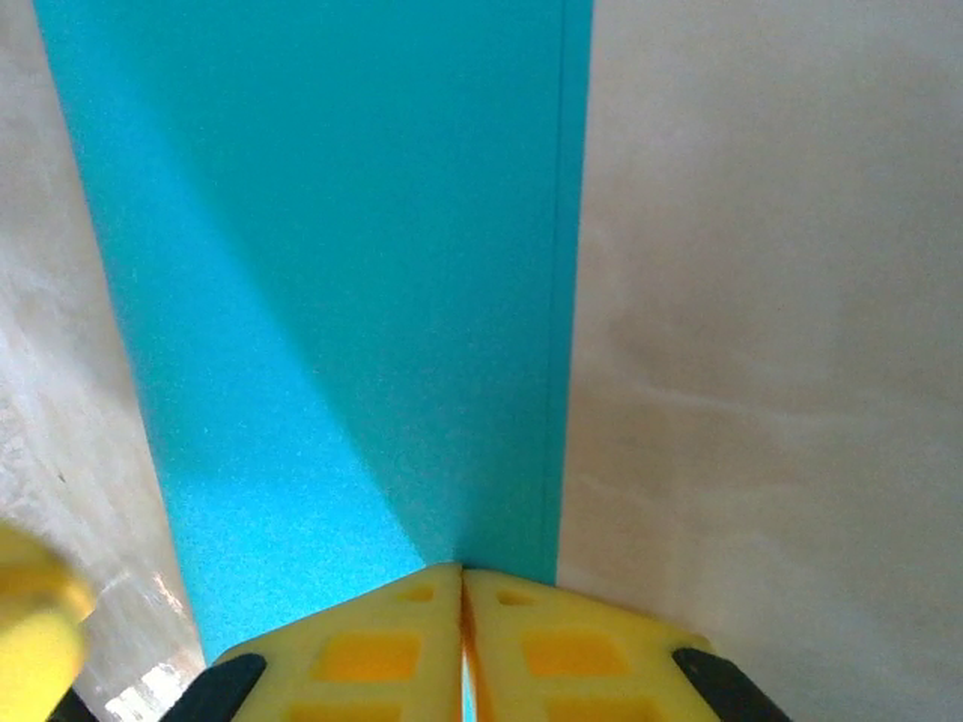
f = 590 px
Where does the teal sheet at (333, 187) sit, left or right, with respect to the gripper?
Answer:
left
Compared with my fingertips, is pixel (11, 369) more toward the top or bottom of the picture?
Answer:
top
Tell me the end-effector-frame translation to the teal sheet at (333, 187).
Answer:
0.8 inches to the left, 2.4 inches up and 0.3 inches forward
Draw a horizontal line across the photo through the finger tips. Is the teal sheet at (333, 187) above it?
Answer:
yes
